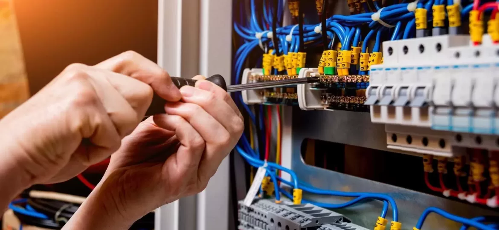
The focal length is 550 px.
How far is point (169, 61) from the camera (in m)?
0.675
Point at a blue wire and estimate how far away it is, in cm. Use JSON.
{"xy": [351, 195], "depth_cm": 59.1}
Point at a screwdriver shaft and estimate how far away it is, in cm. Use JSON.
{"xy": [272, 83], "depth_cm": 55.7}
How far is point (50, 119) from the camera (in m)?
0.443
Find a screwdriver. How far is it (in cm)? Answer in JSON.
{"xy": [222, 83], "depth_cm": 52.6}
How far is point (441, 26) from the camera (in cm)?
48.4
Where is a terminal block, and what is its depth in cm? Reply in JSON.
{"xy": [332, 92], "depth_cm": 58.9}
